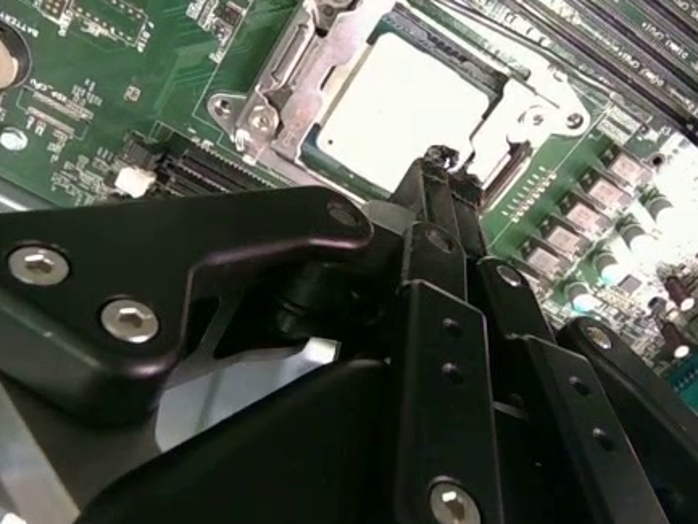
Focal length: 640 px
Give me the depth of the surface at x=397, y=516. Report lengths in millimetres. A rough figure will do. 62 millimetres
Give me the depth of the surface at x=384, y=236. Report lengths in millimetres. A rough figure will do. 121 millimetres
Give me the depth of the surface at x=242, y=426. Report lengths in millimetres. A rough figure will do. 73 millimetres
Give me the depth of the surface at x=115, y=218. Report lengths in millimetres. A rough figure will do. 87 millimetres
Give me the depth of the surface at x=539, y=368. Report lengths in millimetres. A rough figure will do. 94 millimetres
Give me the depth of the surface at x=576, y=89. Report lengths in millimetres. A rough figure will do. 188 millimetres
